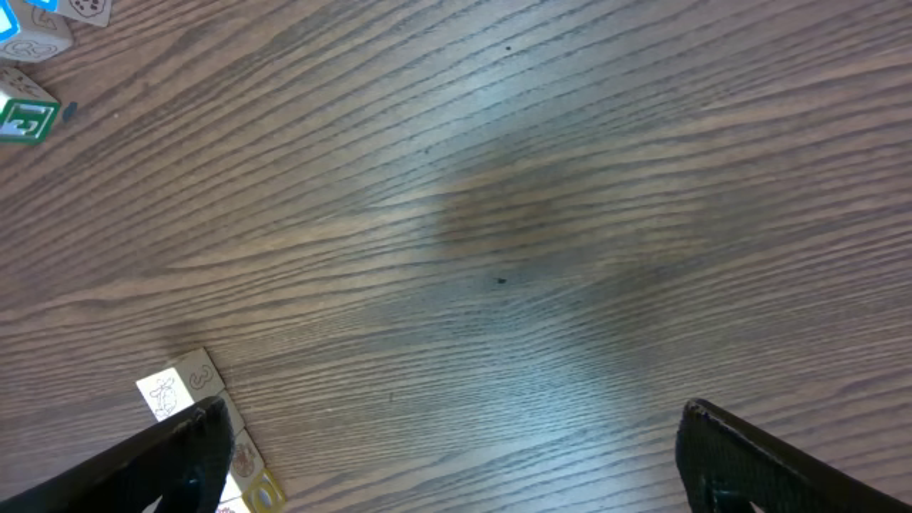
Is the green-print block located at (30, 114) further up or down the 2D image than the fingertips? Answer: The green-print block located at (30, 114) is further up in the 2D image.
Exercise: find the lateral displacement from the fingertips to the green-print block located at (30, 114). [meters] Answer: The left-right offset of the green-print block located at (30, 114) with respect to the end effector is 0.237 meters left.
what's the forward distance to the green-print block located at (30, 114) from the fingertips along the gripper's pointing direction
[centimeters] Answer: In the gripper's forward direction, the gap from the tips to the green-print block located at (30, 114) measures 19.2 centimeters.
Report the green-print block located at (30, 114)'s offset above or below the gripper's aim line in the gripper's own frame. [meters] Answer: In the gripper's frame, the vertical correction needed to align with the green-print block located at (30, 114) is 0.036 meters up.
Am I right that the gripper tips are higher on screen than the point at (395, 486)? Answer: Yes.
